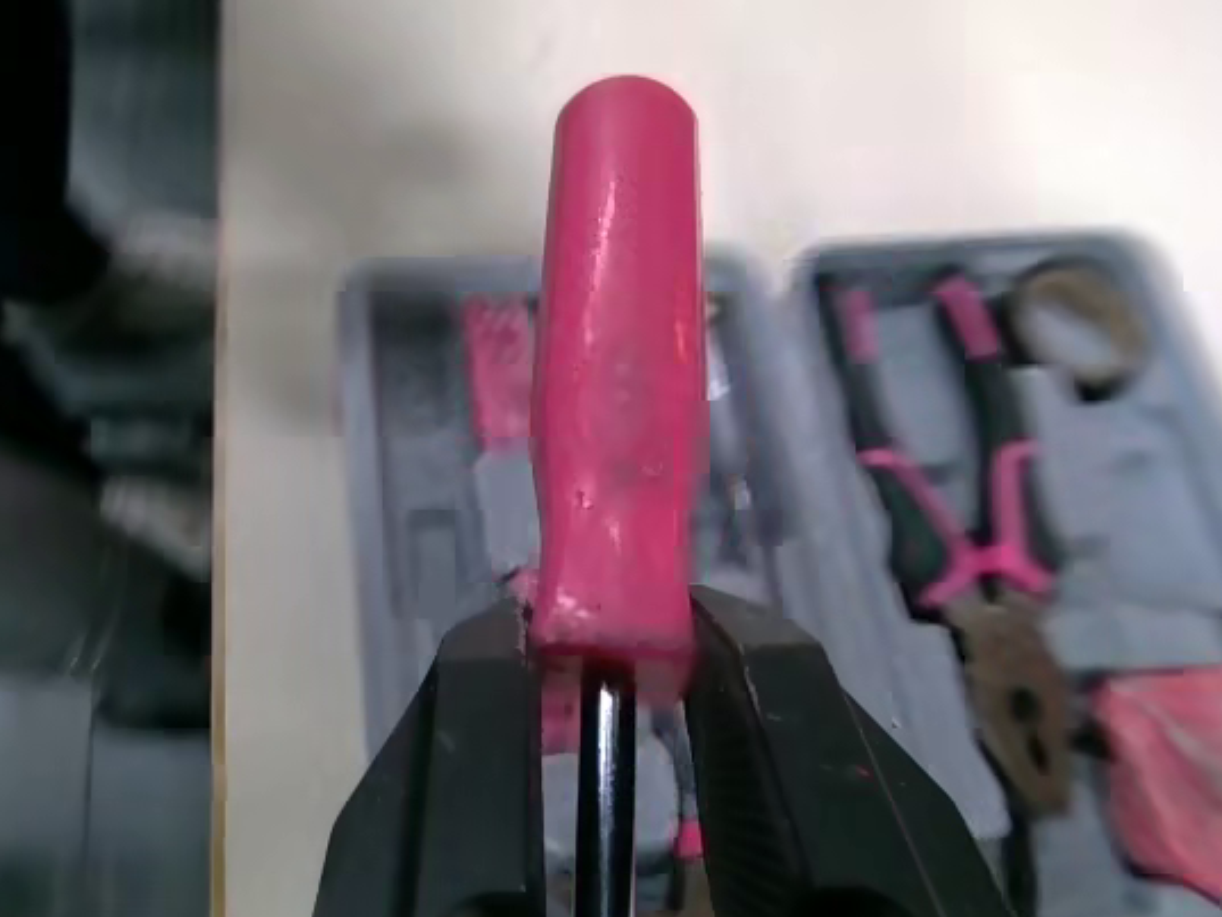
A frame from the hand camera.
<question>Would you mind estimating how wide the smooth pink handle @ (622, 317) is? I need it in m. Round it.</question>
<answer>Probably around 0.02 m.</answer>
